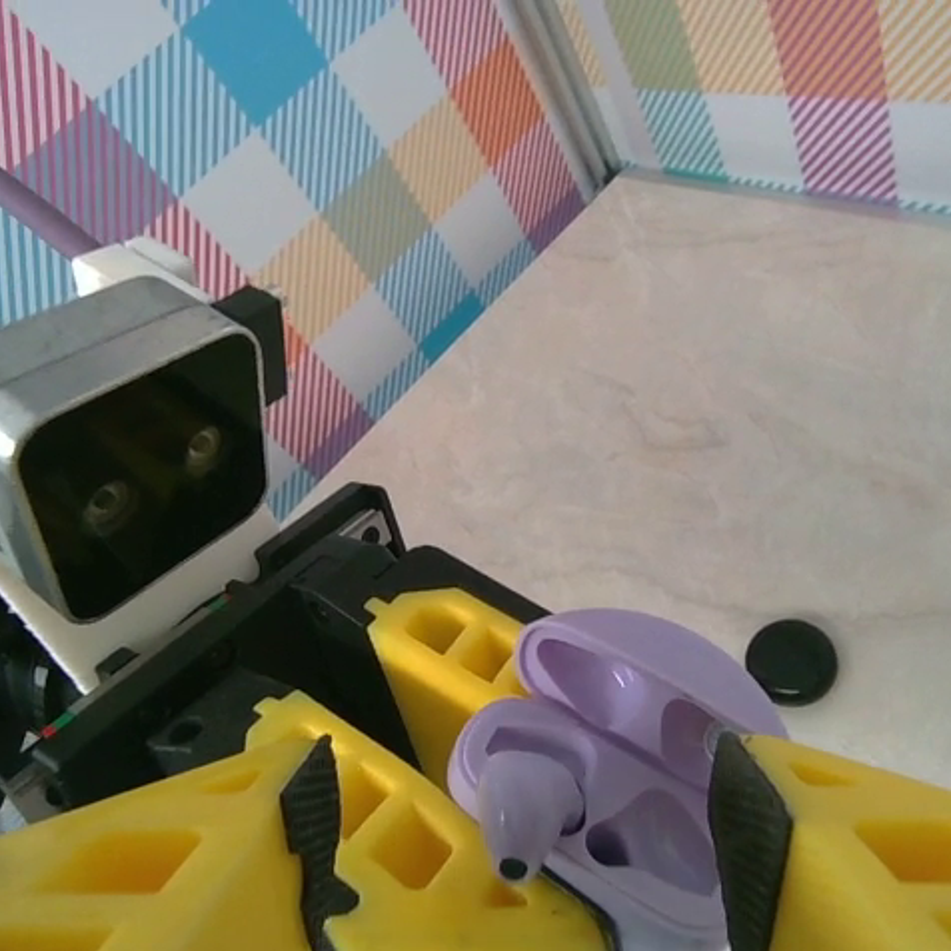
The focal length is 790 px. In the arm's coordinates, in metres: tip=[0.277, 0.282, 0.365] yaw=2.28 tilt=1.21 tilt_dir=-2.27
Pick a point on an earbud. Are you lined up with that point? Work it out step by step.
Earbud: at (530, 800)
Spot straight below the gripper: (594, 838)
Error right in the picture ≈ -0.007 m
Error up in the picture ≈ 0.004 m
Picture right, in the arm's axes = (cos(yaw), sin(yaw)) = (cos(2.28), sin(2.28)) = (-0.651, 0.759)
Picture up, in the arm's axes = (-sin(yaw), cos(yaw)) = (-0.759, -0.651)
Move = error right · picture right + error up · picture up = -0.007 · (-0.651, 0.759) + 0.004 · (-0.759, -0.651) = (0.002, -0.008) m
Goal = tip + move = (0.277, 0.282) + (0.002, -0.008) = (0.279, 0.274) m
Length of the move = √(0.002² + (-0.008)²) = 0.008 m
Lined up (within 0.02 m)? 0.008 < 0.02, so yes
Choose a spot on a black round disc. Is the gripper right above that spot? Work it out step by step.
Black round disc: at (792, 660)
Spot straight below the gripper: (594, 838)
Error right in the picture ≈ 0.019 m
Error up in the picture ≈ 0.175 m
Picture right, in the arm's axes = (cos(yaw), sin(yaw)) = (cos(2.28), sin(2.28)) = (-0.651, 0.759)
Picture up, in the arm's axes = (-sin(yaw), cos(yaw)) = (-0.759, -0.651)
Move = error right · picture right + error up · picture up = 0.019 · (-0.651, 0.759) + 0.175 · (-0.759, -0.651) = (-0.145, -0.100) m
Goal = tip + move = (0.277, 0.282) + (-0.145, -0.100) = (0.132, 0.182) m
Length of the move = √((-0.145)² + (-0.100)²) = 0.176 m
Lined up (within 0.02 m)? 0.176 ≥ 0.02, so no
